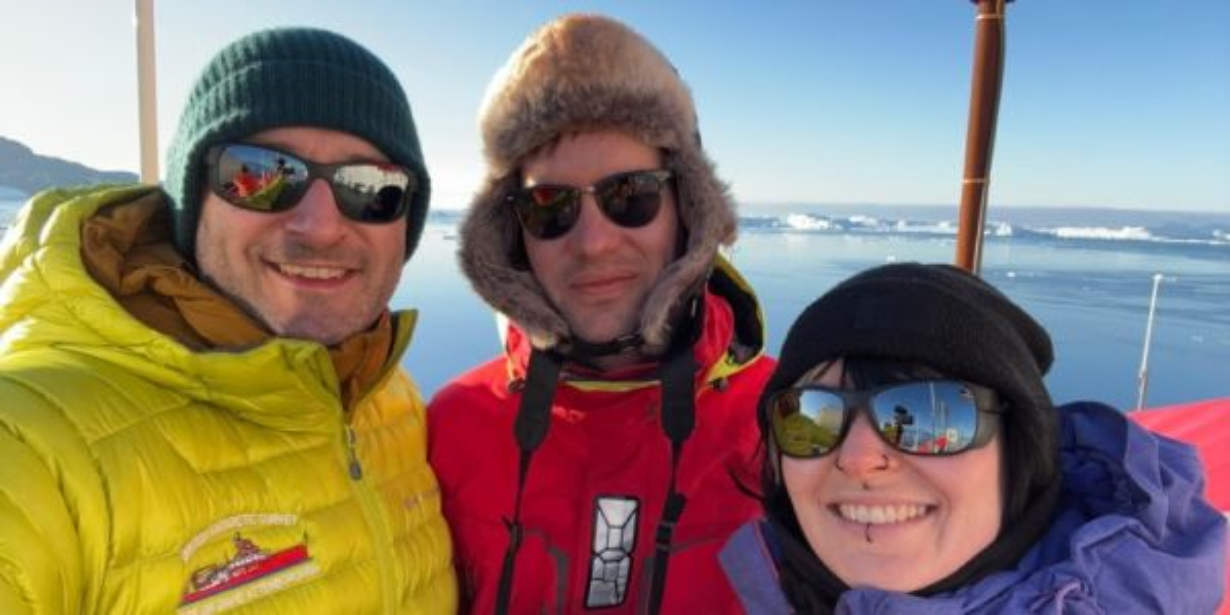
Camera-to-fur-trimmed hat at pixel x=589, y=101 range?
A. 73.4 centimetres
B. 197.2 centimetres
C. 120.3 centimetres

A

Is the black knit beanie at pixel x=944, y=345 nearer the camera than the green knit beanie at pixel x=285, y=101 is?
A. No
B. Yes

B

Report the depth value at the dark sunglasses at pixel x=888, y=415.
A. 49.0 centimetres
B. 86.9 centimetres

A

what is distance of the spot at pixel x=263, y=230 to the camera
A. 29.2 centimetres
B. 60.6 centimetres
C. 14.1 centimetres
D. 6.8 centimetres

B

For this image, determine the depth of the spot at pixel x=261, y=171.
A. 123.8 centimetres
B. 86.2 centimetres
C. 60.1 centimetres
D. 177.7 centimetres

C

